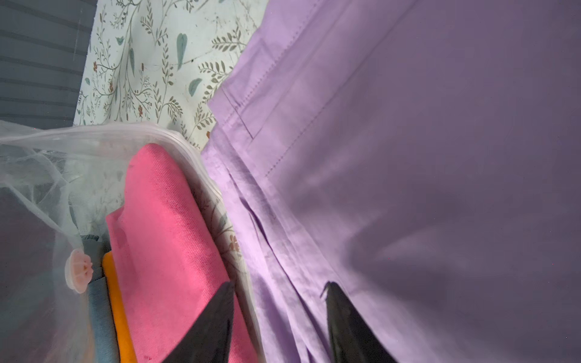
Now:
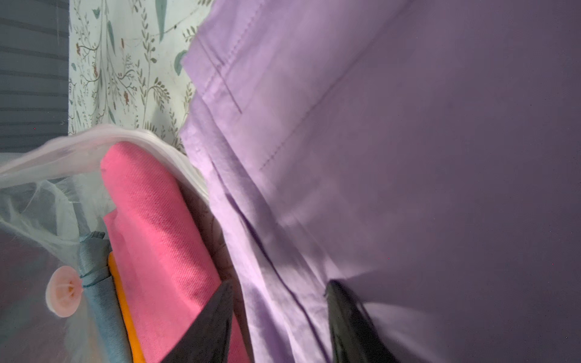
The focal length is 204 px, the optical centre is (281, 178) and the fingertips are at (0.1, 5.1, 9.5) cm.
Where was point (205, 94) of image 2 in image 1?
[224, 125]
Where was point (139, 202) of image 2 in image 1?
[160, 191]
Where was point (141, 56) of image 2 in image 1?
[159, 79]
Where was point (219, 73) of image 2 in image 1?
[236, 111]
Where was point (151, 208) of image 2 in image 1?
[169, 196]
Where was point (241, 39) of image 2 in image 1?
[253, 91]
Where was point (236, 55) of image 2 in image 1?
[249, 101]
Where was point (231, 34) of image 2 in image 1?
[246, 87]
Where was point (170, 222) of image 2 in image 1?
[184, 208]
